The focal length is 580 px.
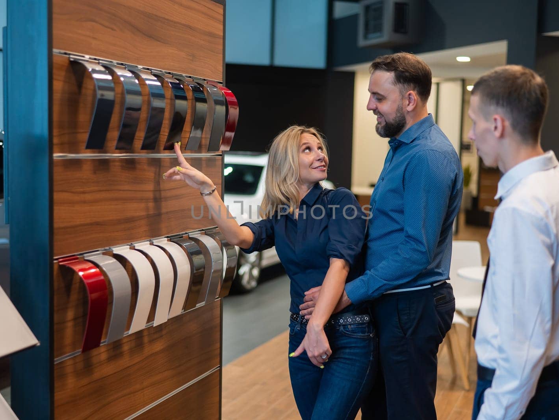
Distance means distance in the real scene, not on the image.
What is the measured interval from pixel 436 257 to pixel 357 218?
0.31m

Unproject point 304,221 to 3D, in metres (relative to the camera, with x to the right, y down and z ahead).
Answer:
(0.09, 0.04, 2.07)

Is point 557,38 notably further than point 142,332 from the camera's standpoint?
Yes

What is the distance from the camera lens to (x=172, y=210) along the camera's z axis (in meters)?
2.25

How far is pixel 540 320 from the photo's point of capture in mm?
1260

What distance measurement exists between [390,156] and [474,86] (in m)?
0.79

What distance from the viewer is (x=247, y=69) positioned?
9.03 meters

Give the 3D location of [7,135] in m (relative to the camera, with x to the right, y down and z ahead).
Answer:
(-0.84, -0.23, 1.81)

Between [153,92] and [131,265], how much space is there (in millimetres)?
582

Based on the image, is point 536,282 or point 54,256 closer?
point 536,282

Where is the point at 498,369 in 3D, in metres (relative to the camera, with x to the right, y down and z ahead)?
(0.49, 0.36, 1.30)

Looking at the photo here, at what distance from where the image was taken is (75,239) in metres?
1.81

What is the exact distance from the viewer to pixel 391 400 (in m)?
2.03

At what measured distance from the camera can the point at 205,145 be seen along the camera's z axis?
7.53 ft

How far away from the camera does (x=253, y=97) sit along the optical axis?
30.3 ft

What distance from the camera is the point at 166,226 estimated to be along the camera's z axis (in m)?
2.22

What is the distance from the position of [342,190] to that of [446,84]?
31.5ft

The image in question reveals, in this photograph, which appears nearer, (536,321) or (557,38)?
(536,321)

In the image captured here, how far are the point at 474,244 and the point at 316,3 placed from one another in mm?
5993

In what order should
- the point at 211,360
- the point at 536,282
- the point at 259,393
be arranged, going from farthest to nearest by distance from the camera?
the point at 259,393, the point at 211,360, the point at 536,282

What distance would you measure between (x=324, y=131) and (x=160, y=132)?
25.3ft

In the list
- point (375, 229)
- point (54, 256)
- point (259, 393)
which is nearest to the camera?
point (54, 256)

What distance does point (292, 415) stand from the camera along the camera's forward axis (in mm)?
3555
